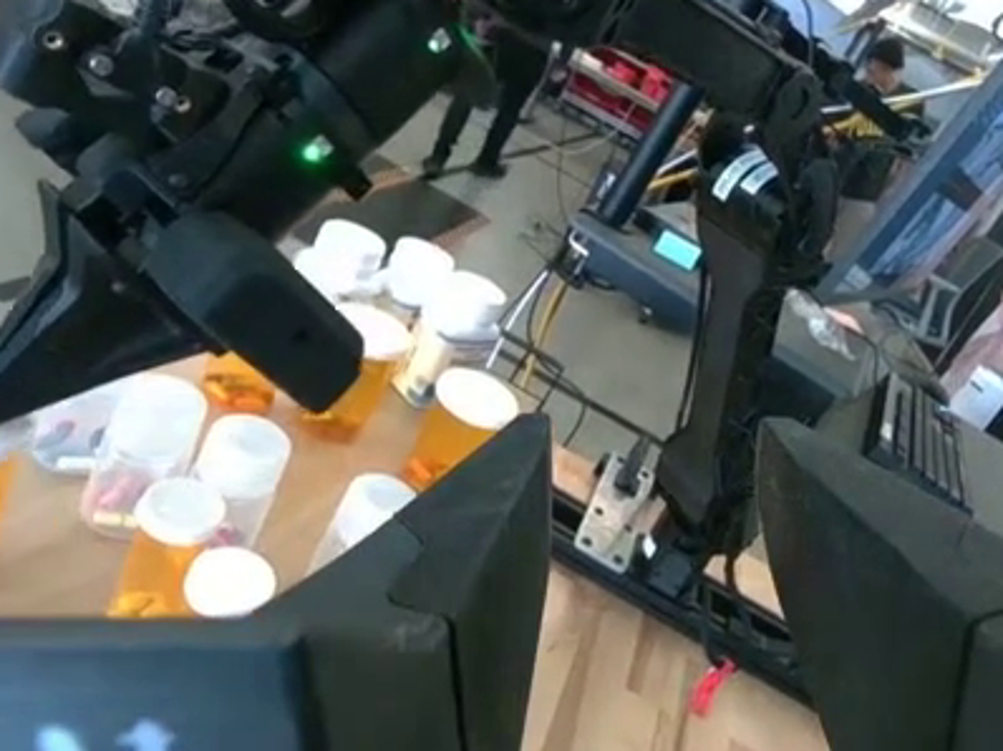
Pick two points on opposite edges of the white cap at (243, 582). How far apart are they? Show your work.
True span ≈ 2.7 cm
Edge pixels: (185, 582), (275, 582)
Span in pixels = 275 − 185 = 90 px
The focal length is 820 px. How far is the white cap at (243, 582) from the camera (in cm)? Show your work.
Depth = focal length × true span ÷ span in pixels = 820 × 2.7 ÷ 90 = 24.6 cm
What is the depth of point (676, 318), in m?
1.102
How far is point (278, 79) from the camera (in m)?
0.266
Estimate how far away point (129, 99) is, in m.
0.239
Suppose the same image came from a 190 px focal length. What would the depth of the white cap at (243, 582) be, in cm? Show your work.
Depth = focal length × true span ÷ span in pixels = 190 × 2.7 ÷ 90 = 5.7 cm
